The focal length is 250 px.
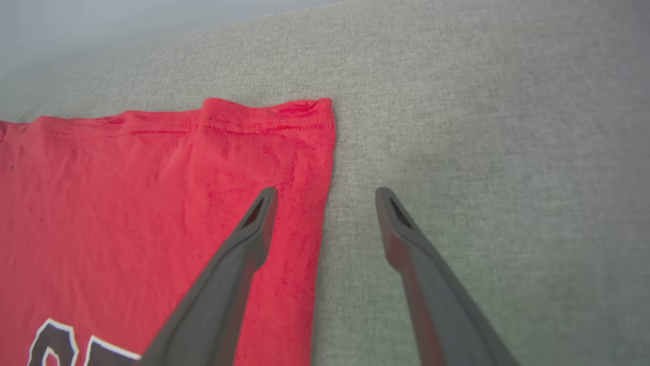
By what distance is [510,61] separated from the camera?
0.14 metres

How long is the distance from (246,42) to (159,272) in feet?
0.58

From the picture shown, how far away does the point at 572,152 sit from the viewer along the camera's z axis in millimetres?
122

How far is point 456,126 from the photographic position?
13.9 cm

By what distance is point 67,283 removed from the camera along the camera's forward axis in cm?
16.0

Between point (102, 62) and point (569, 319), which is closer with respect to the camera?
point (569, 319)

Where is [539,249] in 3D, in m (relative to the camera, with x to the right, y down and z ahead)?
(0.101, 0.032, 0.114)

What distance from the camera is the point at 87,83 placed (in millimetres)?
231

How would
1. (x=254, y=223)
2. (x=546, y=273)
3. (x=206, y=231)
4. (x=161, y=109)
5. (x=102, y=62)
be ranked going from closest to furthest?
(x=254, y=223) → (x=546, y=273) → (x=206, y=231) → (x=161, y=109) → (x=102, y=62)

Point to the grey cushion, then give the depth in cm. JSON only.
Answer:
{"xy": [482, 127], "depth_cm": 13.5}

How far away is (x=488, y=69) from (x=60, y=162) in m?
0.32

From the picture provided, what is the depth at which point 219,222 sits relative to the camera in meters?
0.15

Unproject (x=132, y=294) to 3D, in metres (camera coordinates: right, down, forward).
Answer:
(-0.118, 0.069, 0.148)

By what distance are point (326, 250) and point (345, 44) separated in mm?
141

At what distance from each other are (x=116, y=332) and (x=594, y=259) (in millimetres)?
260

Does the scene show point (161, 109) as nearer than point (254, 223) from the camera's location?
No

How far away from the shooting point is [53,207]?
17.9 centimetres

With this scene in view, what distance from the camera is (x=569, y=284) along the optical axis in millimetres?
108
